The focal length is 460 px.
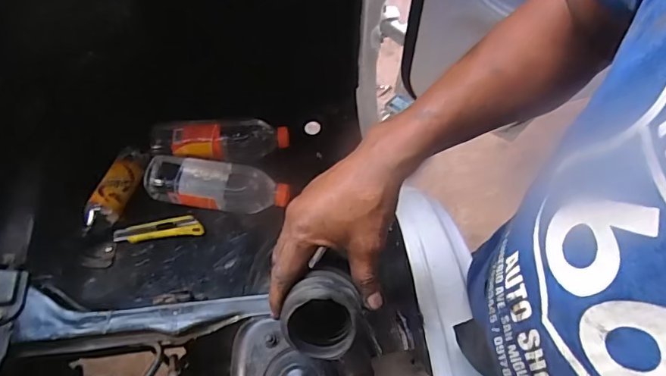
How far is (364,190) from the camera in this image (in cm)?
37.8

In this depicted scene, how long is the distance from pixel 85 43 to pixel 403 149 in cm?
62.6

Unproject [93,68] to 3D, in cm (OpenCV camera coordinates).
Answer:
(-41.3, -20.6, 79.8)

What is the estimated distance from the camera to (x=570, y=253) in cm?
27.1

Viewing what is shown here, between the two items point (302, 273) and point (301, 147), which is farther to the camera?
point (301, 147)

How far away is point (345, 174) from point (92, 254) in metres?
0.579

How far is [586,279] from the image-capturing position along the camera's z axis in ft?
0.847

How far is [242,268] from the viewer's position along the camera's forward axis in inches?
30.56

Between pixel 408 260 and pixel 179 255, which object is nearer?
pixel 408 260

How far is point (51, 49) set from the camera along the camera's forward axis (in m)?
0.747

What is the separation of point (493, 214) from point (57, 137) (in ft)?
3.958

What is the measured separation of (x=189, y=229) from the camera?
0.798 meters

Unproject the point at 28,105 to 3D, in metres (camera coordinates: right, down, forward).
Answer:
(-0.530, -0.143, 0.806)

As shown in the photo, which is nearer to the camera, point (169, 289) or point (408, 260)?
point (408, 260)

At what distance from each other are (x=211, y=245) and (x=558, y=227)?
2.051 ft

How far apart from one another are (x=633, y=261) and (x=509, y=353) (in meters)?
0.133

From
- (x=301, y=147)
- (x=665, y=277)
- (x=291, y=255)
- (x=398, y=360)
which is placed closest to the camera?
(x=665, y=277)

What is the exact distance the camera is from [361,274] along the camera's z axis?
39.6 centimetres

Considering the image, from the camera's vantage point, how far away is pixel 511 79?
38.4cm

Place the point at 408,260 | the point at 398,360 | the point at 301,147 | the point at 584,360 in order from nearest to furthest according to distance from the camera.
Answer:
the point at 584,360 < the point at 398,360 < the point at 408,260 < the point at 301,147

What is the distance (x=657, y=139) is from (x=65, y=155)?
97.0 centimetres

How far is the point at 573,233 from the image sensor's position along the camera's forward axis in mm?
268

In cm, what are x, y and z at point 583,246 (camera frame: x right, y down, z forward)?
(14.1, 3.3, 26.1)
